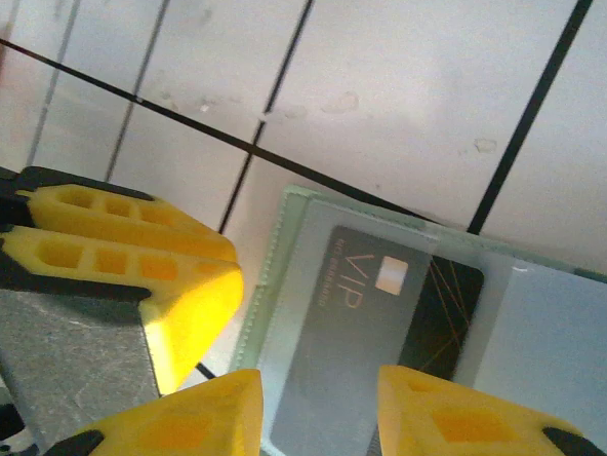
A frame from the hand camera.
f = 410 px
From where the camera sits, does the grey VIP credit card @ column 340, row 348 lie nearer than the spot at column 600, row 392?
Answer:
No.
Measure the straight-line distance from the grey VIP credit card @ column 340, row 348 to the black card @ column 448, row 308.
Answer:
Around 3.9 cm.
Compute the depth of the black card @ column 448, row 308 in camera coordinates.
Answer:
Around 11.9 cm.
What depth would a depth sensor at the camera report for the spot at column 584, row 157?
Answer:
Around 11.2 cm.
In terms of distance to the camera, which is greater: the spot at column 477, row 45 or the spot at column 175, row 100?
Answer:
The spot at column 175, row 100.
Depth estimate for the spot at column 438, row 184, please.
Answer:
Around 13.4 cm.
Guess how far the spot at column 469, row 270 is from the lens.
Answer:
Around 11.6 cm.
